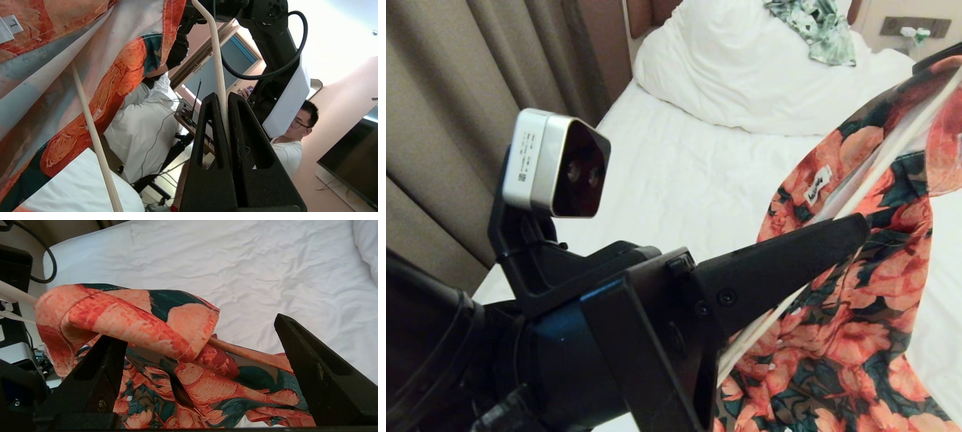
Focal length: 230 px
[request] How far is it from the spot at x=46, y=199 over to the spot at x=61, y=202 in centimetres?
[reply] 3
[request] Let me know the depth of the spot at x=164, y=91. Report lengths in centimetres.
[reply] 170
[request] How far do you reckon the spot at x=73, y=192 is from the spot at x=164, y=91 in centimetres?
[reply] 120
